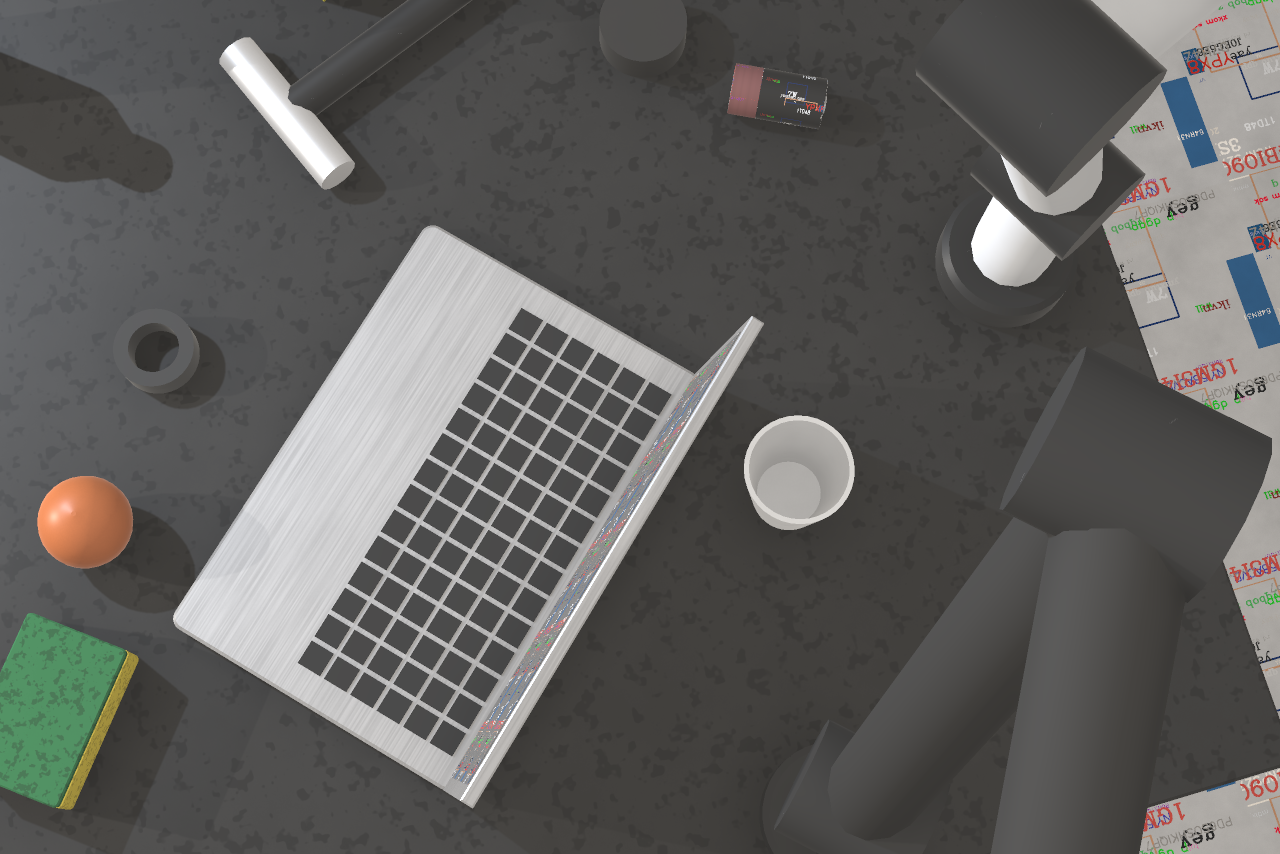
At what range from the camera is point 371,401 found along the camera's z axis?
1278 mm

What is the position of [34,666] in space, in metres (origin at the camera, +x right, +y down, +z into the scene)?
(-0.363, 0.143, 1.213)

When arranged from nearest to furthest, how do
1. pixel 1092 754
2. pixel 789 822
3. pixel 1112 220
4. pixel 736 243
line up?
pixel 1092 754
pixel 789 822
pixel 736 243
pixel 1112 220

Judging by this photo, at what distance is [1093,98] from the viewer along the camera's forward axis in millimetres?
763

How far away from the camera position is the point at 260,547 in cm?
125.6

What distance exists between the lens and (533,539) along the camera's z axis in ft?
4.130

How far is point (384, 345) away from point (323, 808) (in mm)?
290

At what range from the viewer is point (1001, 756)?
49.04 inches

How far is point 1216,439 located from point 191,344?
29.89 inches

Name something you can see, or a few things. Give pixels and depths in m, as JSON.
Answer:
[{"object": "cup", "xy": [798, 471], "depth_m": 1.280}]

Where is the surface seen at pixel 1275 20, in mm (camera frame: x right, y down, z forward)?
(723, -462, 2304)

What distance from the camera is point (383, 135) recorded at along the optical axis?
1.330 metres

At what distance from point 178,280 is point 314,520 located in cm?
18.6

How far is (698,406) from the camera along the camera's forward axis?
1.093 meters

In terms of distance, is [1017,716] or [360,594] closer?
[1017,716]

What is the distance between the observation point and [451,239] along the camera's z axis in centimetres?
130.3

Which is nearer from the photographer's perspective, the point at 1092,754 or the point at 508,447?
the point at 1092,754

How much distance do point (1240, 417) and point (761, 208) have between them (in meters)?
1.056
